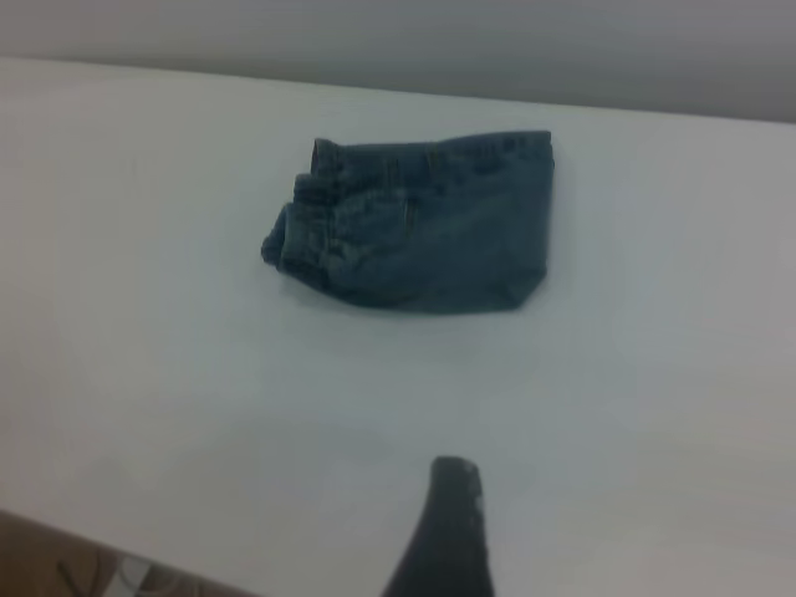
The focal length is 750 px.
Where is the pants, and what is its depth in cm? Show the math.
Position in the image: (417, 225)
Endpoints: (270, 231), (549, 220)
Size in the image = √((549 − 270)² + (231 − 220)²) = 279 px
Actual size ≈ 25.6 cm
Distance from the camera = focal length × actual size ÷ size in the image = 750 × 25.6 ÷ 279 = 68.8 cm
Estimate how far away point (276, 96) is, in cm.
93.0
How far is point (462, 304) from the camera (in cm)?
66.4
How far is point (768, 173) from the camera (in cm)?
71.1
